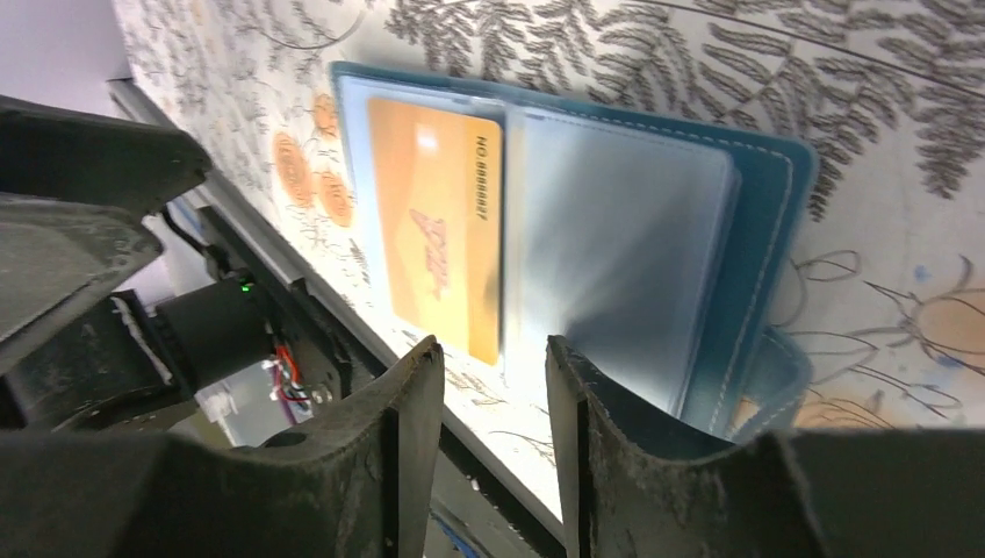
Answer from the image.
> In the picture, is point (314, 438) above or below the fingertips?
Below.
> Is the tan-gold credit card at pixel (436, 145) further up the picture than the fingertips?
Yes.
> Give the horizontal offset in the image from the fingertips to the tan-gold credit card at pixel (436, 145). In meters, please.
Left by 0.018 metres.
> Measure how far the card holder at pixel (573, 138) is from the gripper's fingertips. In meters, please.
0.064 metres.
